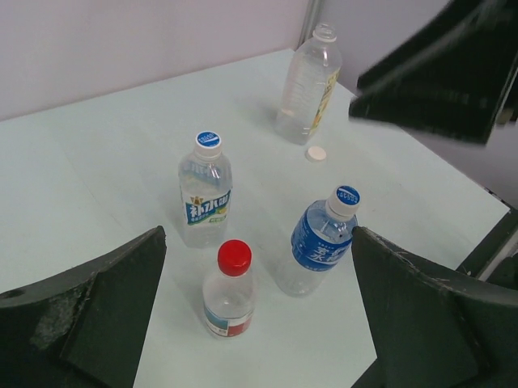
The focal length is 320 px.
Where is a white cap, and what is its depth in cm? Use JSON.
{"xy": [342, 204], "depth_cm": 31.0}
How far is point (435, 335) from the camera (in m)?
0.08
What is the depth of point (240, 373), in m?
0.39
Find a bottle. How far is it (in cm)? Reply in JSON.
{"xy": [316, 65], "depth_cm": 54.4}
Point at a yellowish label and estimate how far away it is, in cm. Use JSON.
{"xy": [332, 81], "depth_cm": 57.2}
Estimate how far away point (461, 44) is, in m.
0.17
